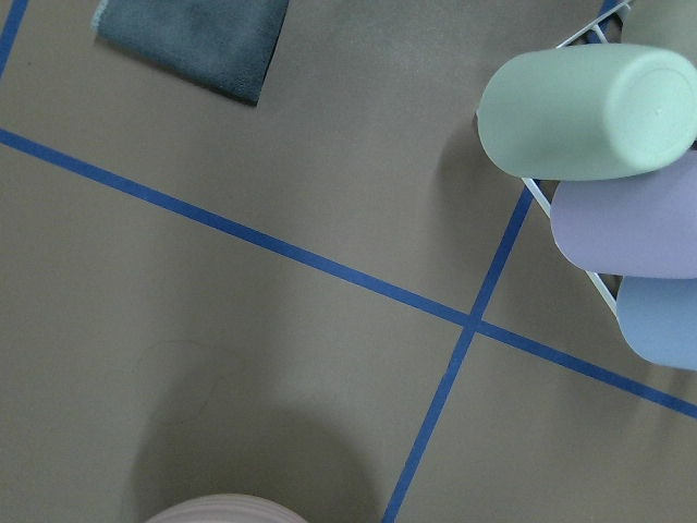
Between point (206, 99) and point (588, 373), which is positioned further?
point (588, 373)

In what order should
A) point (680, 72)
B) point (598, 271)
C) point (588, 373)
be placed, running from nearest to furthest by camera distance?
point (680, 72) → point (598, 271) → point (588, 373)

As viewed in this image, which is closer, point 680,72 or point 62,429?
point 680,72

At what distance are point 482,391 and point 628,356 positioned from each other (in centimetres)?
11.9

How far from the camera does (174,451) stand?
392 millimetres

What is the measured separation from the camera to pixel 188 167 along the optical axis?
14.73 inches

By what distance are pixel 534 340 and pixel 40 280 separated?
0.379m

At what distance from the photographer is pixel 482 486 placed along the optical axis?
40.2 centimetres

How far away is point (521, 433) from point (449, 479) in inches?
2.68

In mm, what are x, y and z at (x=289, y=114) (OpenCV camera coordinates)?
(-45, -107, 373)

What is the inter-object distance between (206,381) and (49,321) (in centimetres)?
12.6

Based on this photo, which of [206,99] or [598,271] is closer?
[598,271]

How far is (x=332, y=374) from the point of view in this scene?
39.0cm

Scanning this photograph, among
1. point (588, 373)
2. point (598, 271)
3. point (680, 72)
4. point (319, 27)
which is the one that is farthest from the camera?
point (588, 373)

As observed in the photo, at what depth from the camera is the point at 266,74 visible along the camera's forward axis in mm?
370

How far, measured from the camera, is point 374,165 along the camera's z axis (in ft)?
1.239

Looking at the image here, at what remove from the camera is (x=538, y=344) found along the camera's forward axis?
0.393 m

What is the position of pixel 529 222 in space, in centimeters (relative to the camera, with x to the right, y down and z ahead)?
(13.7, -2.8, 38.5)

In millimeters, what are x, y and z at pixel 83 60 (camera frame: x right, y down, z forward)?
(-194, -145, 365)

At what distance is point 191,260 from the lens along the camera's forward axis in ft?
1.246

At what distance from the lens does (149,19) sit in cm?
35.4

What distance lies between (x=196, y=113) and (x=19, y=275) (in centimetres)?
18.0

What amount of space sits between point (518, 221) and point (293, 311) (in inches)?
7.29
